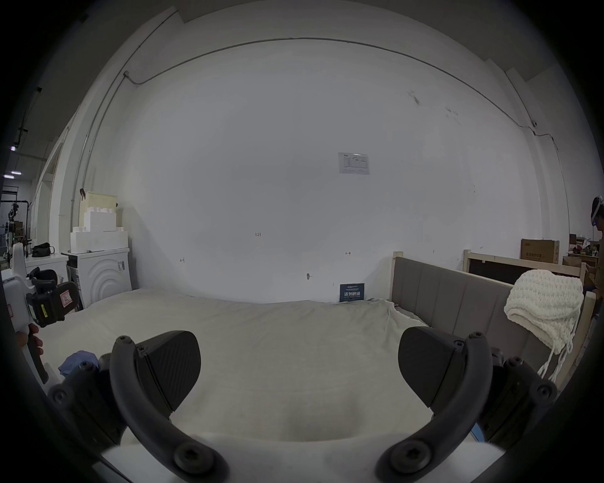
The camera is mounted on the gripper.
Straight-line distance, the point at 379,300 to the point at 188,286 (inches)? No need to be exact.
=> 56in
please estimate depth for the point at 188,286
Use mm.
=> 1200mm
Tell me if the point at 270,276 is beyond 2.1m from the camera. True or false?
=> false
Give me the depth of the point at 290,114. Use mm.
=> 1160mm
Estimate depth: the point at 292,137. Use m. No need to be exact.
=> 1.17m
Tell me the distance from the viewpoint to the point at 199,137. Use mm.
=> 1164mm
